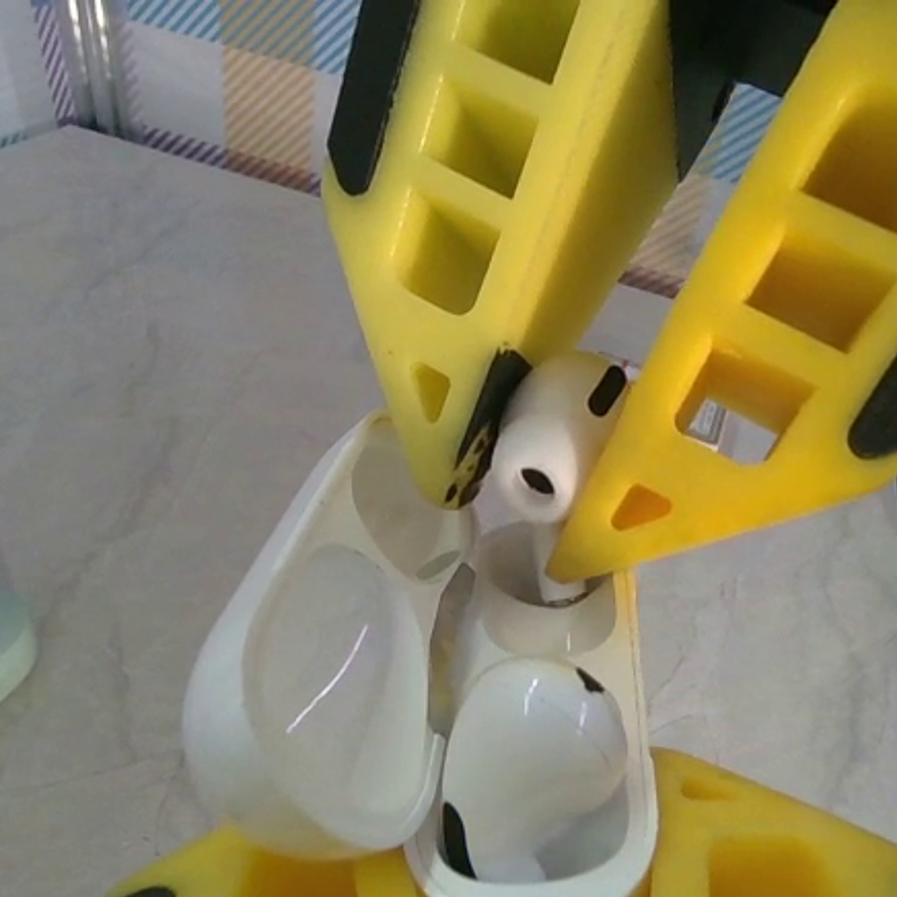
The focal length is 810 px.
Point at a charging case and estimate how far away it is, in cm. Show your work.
Location: (315, 751)
Endpoints: (236, 588), (651, 856)
Span in the image = √((651 - 236)² + (856 - 588)²) = 494 px
Actual span ≈ 3.9 cm
Depth = focal length · actual span / span in the image = 810 · 3.9 / 494 = 6.4 cm
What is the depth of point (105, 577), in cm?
33.7
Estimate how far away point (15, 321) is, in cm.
46.2
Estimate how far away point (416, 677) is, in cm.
7.4
